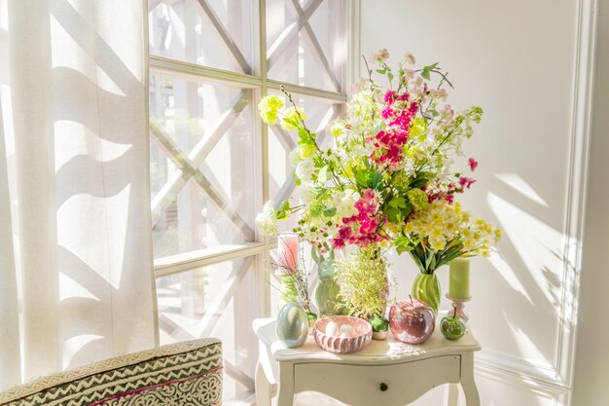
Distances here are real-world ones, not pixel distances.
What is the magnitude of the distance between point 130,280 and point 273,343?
1.47 ft

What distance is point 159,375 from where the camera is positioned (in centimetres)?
96

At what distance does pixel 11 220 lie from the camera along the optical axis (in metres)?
0.86

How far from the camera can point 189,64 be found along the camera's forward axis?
132 cm

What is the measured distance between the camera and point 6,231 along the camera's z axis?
845 mm

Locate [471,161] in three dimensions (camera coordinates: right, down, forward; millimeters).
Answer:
(490, -123, 1202)

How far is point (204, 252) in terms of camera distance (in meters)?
1.44

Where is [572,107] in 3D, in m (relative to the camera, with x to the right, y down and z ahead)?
(0.95, -0.34, 1.45)

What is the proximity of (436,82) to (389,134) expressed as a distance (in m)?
0.82

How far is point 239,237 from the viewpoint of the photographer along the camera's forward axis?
1.62 meters

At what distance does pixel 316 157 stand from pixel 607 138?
1.02m

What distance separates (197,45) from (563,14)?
129cm

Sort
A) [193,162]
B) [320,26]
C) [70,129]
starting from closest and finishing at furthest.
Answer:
[70,129] → [193,162] → [320,26]

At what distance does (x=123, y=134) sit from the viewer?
1.03 m

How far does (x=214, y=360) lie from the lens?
41.3 inches

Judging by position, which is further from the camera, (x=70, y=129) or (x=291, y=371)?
(x=291, y=371)

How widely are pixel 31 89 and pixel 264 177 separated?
0.85m

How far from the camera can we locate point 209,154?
151cm

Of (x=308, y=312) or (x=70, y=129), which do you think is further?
(x=308, y=312)

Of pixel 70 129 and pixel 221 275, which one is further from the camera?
pixel 221 275

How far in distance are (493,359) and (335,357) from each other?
93cm

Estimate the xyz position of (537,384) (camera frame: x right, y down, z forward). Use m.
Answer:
(0.90, 0.70, 1.58)

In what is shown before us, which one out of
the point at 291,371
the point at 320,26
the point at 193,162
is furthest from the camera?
the point at 320,26
